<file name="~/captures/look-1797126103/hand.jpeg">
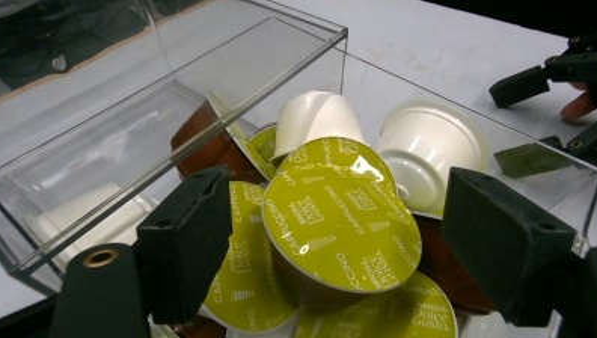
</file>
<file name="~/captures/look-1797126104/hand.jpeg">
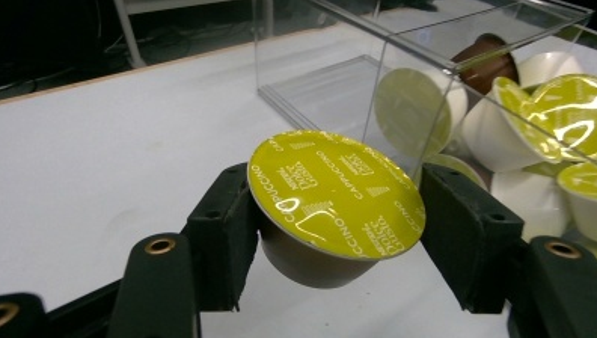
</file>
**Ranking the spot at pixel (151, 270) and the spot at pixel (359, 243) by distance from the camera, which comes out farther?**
The spot at pixel (359, 243).

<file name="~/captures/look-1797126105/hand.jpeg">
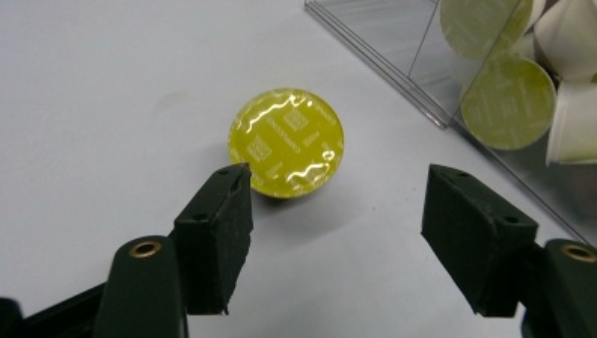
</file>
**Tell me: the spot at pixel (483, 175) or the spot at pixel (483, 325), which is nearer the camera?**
The spot at pixel (483, 325).

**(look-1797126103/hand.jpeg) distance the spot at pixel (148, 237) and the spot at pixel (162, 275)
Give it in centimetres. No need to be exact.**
1 centimeter.

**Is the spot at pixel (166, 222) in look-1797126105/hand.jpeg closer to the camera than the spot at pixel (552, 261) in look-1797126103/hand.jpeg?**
No.

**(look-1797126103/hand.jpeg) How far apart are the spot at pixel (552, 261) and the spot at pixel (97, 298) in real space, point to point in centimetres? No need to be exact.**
9 centimeters.

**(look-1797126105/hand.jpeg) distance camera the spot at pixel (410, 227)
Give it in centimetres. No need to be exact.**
23 centimeters.

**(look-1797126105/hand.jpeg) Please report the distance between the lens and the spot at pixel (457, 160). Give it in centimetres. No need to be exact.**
29 centimeters.

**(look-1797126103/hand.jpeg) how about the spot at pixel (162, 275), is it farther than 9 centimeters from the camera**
No.

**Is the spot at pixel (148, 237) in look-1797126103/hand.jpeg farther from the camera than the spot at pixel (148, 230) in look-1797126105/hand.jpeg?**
No.

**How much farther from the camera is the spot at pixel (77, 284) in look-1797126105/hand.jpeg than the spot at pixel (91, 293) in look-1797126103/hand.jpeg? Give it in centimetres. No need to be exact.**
13 centimeters.

